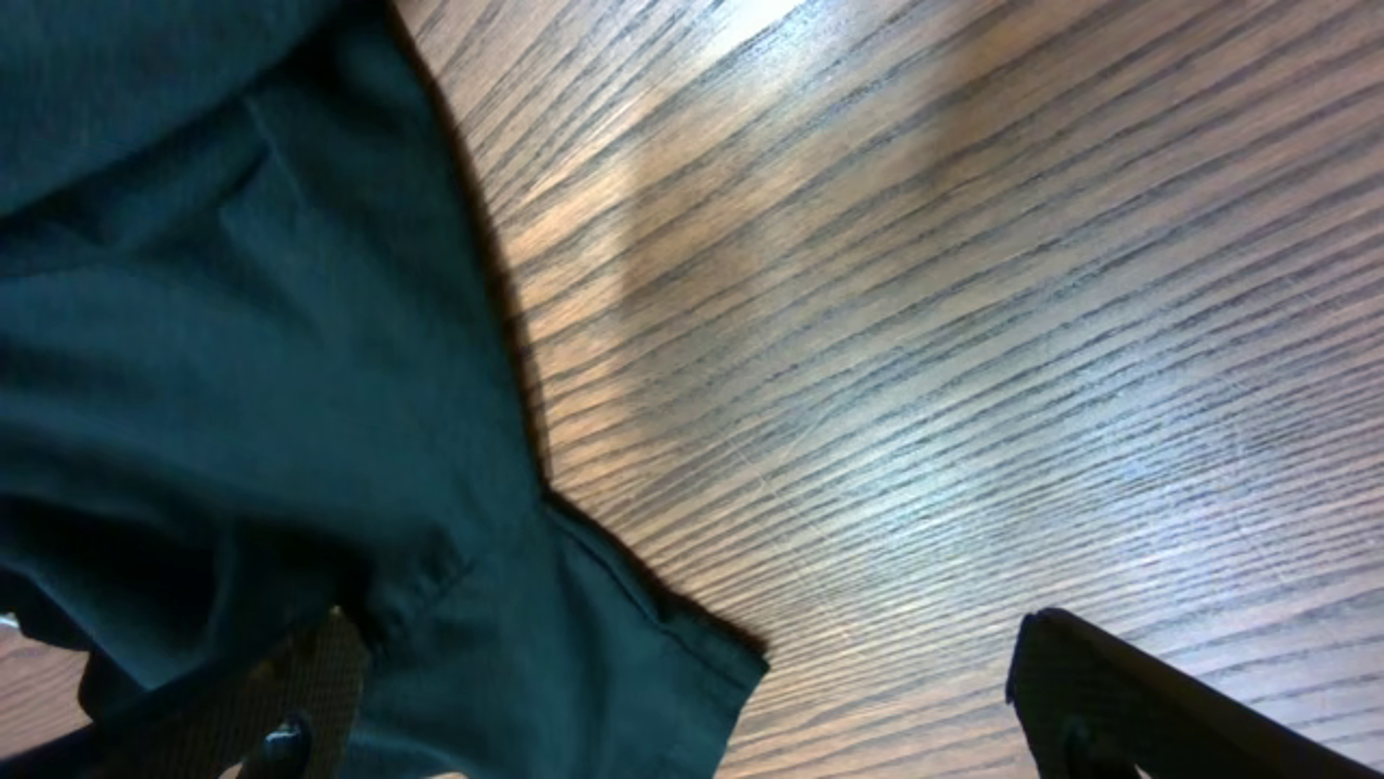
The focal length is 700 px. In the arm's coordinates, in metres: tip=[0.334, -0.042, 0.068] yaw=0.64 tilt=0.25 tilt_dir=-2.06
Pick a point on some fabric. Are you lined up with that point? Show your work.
Fabric: at (267, 457)
Going straight down, the gripper lands at: (764, 374)
Error right in the picture: about -0.135 m
Error up in the picture: about -0.037 m
Picture right, in the arm's axes = (cos(yaw), sin(yaw)) = (cos(0.64), sin(0.64)) = (0.802, 0.597)
Picture up, in the arm's axes = (-sin(yaw), cos(yaw)) = (-0.597, 0.802)
Move = error right * picture right + error up * picture up = -0.135 * (0.802, 0.597) + (-0.037) * (-0.597, 0.802) = (-0.086, -0.110) m
Goal = tip + move = (0.334, -0.042) + (-0.086, -0.110) = (0.248, -0.152) m
Length of the move = sqrt((-0.086)^2 + (-0.110)^2) = 0.140 m
Lined up (within 0.02 m)? 0.140 >= 0.02, so no
